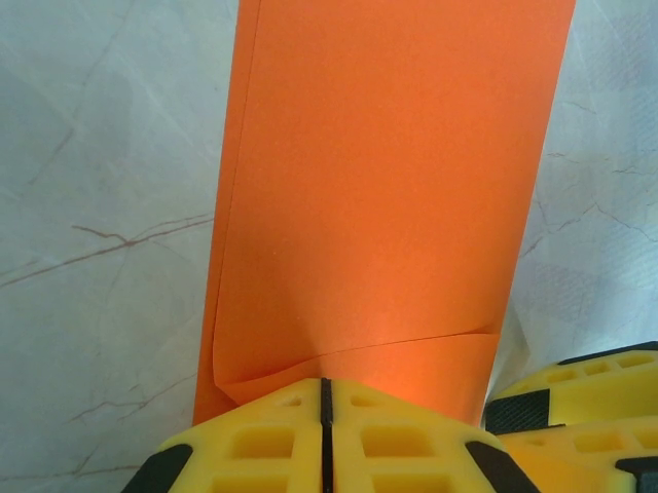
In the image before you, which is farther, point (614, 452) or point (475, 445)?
point (614, 452)

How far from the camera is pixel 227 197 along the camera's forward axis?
0.233ft

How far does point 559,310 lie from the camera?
162 millimetres

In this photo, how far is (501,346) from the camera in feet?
0.461

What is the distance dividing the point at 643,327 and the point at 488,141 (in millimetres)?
203

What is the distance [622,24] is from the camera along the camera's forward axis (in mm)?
139

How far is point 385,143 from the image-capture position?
88 mm

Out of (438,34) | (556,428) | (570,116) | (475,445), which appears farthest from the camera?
(570,116)

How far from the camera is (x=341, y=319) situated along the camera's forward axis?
0.305ft

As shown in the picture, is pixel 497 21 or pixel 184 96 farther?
pixel 497 21

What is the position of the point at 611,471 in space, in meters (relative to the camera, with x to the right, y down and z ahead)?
(0.064, 0.050, 0.088)

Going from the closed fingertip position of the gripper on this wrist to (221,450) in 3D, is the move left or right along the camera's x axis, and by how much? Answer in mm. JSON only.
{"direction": "left", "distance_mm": 16}

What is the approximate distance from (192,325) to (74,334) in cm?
1.8

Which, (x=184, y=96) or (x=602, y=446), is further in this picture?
(x=602, y=446)

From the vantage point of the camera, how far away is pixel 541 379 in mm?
145

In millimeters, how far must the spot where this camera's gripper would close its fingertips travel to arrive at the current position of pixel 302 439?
29

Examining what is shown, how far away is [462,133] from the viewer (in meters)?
0.102

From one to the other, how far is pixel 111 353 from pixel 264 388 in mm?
32

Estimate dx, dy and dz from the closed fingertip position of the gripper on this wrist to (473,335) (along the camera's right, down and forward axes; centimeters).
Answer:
(4.6, -0.8, 3.4)

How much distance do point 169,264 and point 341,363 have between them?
0.159 ft

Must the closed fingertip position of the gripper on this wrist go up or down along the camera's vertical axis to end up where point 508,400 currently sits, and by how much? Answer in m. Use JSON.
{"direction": "down", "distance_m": 0.018}

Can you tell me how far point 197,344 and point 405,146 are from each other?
6.1cm

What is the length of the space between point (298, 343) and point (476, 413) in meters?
0.087

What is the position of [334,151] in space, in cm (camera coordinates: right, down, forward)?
(0.2, -1.9, 8.1)

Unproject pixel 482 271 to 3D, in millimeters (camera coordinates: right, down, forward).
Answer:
(48, 7, 122)

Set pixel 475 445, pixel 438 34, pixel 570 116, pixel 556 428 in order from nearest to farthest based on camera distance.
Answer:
pixel 475 445 < pixel 438 34 < pixel 556 428 < pixel 570 116

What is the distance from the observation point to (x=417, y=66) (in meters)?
0.089
